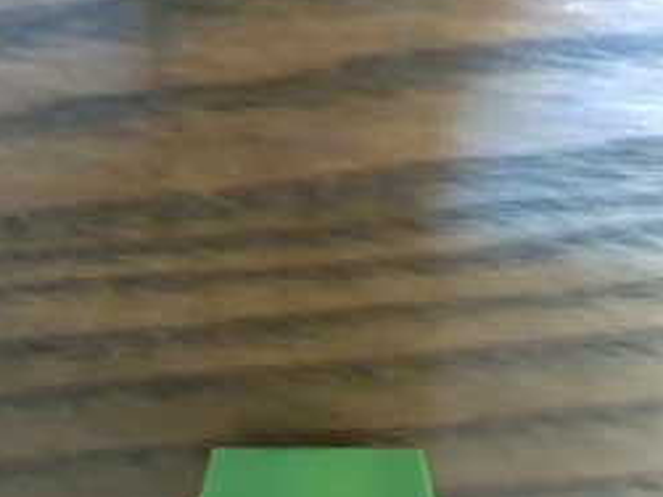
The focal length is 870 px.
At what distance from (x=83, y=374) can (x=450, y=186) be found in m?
0.05

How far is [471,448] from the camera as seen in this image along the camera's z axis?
0.11 meters

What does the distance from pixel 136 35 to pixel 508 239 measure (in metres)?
0.05

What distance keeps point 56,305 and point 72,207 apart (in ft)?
0.04

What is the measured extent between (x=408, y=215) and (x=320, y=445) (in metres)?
0.03

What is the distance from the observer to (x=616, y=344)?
0.344 feet

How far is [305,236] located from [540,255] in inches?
1.09

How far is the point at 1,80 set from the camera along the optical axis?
0.10 meters

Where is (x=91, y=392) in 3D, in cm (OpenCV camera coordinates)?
(-3.0, 1.8, 10.5)

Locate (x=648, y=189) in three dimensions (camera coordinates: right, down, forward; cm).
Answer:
(3.7, -0.7, 10.1)

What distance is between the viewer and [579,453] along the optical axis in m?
0.11

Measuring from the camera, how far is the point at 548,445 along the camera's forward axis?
10.8 centimetres

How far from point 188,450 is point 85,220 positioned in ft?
0.10

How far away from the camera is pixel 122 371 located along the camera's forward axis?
0.10m

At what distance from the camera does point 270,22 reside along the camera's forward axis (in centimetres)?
9.6

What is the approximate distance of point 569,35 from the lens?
0.317ft

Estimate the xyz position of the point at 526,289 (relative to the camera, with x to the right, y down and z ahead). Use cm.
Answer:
(2.3, 0.5, 10.3)

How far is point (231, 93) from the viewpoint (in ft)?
0.32
